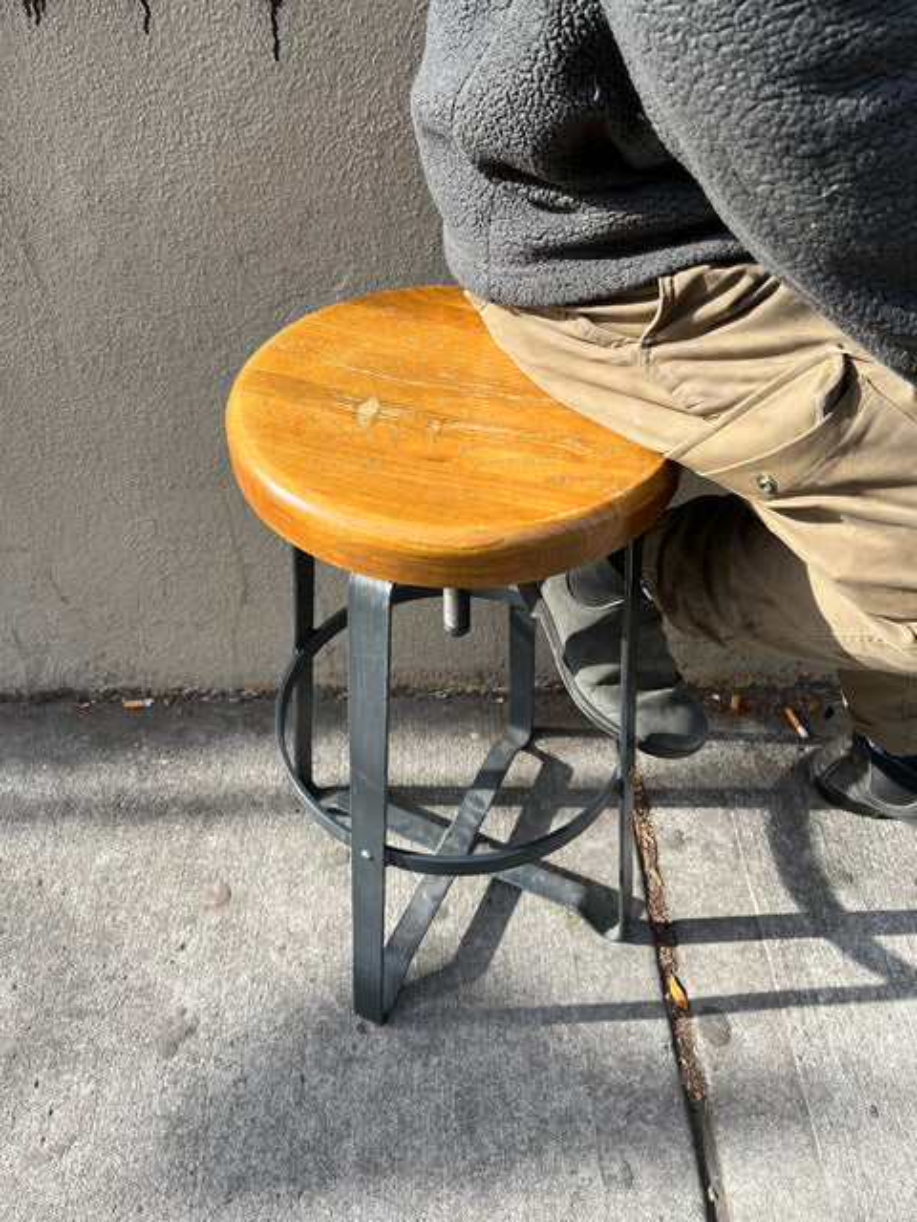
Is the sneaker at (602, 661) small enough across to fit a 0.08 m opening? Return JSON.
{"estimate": false}
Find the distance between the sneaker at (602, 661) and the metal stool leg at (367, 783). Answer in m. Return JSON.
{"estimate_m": 0.34}
